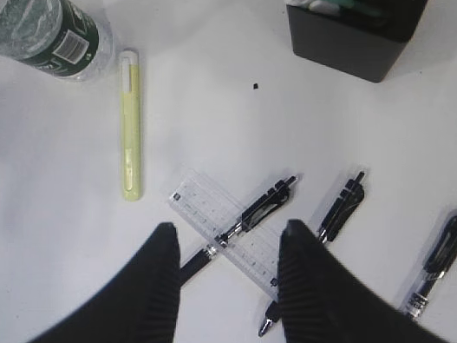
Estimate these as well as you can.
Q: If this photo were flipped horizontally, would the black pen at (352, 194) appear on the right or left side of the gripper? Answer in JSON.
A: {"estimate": "left"}
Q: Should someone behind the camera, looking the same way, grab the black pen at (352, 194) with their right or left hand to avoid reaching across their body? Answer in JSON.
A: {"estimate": "right"}
